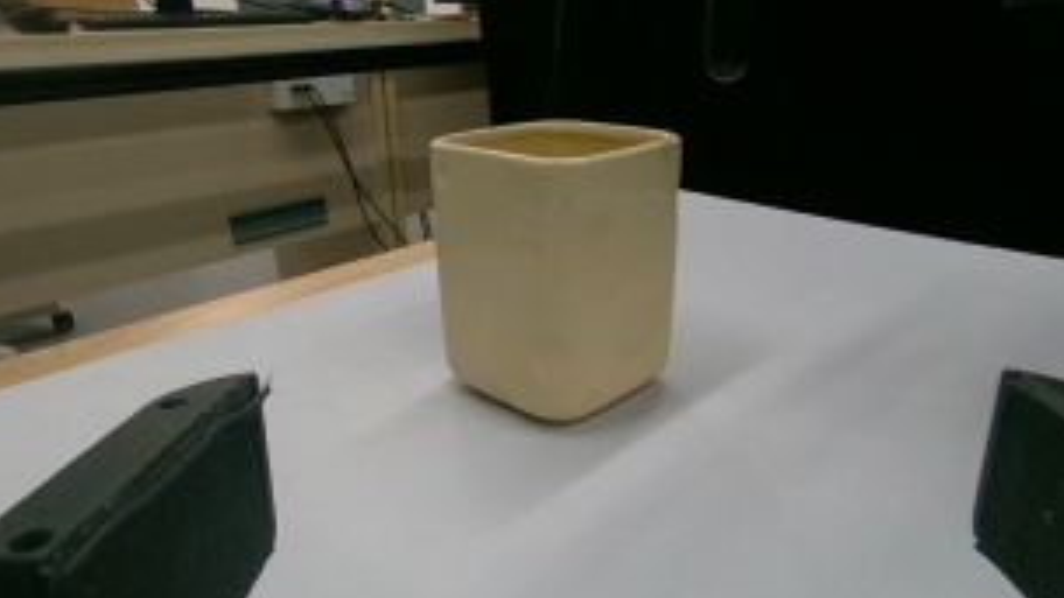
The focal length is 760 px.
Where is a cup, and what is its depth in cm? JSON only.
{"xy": [551, 190], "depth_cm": 26.6}
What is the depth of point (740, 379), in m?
0.352
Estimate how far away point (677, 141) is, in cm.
29.9
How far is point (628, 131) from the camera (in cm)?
32.4
